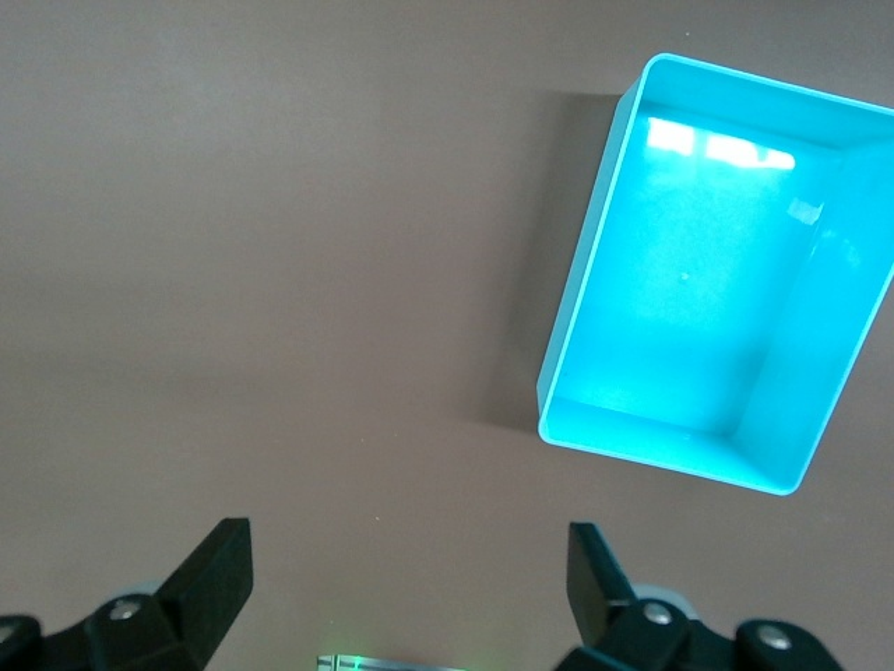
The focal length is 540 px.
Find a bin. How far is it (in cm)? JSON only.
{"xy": [657, 450], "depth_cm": 49.7}
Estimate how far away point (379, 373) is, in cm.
56.8
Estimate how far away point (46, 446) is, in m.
0.600
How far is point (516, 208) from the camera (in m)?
0.522
